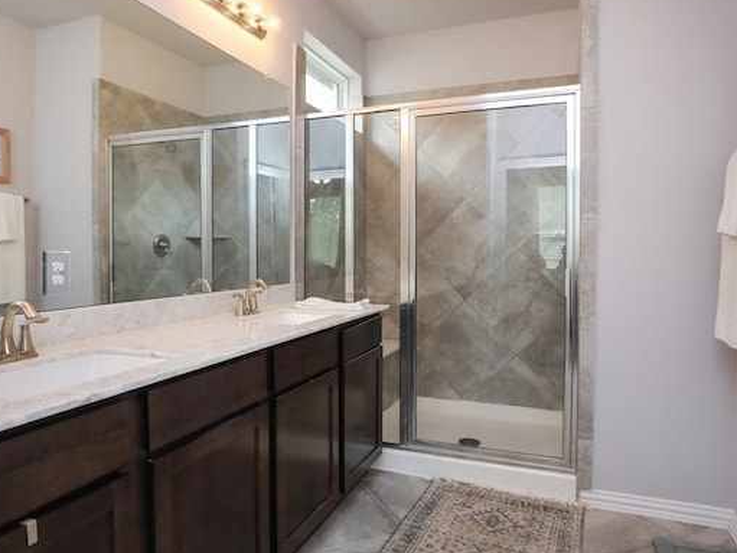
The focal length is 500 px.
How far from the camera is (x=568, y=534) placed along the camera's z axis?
2.05 metres

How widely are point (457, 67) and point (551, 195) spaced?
134 centimetres

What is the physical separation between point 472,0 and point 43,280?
112 inches

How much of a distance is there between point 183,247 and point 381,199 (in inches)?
53.2

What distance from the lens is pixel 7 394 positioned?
119 centimetres

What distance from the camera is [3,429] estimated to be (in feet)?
2.77

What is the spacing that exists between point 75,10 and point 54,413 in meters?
1.28

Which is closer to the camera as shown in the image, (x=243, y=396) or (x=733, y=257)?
(x=243, y=396)

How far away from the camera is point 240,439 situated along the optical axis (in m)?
1.43

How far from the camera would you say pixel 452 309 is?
9.94 feet

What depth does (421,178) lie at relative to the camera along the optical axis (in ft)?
9.27

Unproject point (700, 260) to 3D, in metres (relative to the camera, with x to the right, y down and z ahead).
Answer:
(1.41, -0.07, 2.10)

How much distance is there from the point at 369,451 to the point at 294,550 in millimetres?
740

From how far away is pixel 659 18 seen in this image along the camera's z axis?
211 cm

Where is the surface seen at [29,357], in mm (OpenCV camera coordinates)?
(-872, 207, 1288)

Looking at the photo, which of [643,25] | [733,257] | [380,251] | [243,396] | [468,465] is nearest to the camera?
[243,396]

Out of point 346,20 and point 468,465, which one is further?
point 346,20

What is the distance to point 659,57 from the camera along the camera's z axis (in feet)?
6.93

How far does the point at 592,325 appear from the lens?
2.26 meters

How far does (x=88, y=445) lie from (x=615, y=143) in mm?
2236

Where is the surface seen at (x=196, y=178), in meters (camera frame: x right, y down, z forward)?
(-0.72, -0.41, 2.07)

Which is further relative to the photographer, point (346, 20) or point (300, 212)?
point (346, 20)

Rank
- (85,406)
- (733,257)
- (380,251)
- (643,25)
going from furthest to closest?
(380,251), (643,25), (733,257), (85,406)
